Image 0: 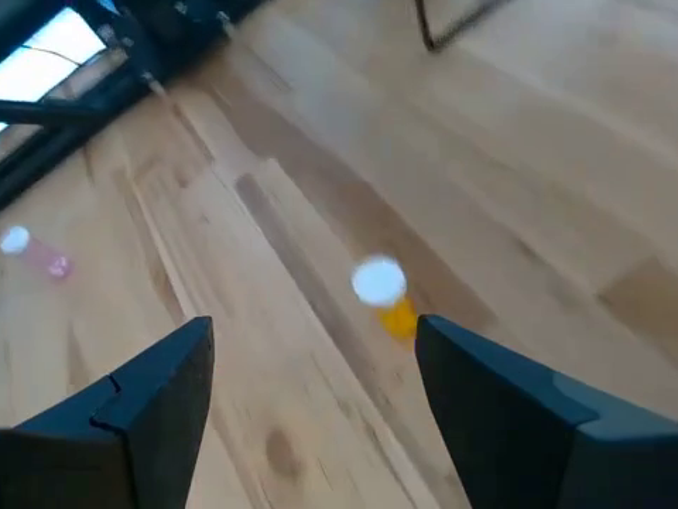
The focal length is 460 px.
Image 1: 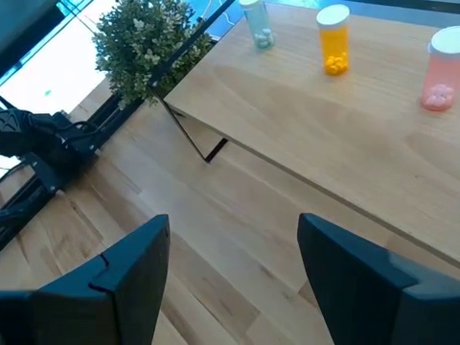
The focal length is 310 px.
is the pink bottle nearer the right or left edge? Right
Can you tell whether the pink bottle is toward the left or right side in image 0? Left
